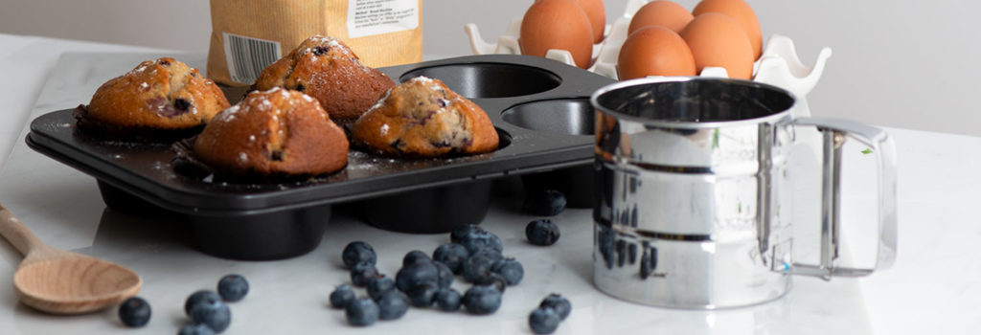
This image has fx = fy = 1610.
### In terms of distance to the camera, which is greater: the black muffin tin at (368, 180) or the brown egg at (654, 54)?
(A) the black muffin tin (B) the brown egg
B

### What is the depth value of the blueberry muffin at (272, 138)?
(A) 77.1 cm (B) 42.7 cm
A

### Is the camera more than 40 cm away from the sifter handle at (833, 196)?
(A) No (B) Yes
B

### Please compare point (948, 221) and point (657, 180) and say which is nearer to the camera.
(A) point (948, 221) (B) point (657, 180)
B

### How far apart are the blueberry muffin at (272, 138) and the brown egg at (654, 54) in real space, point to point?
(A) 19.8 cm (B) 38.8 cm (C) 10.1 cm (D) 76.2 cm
B

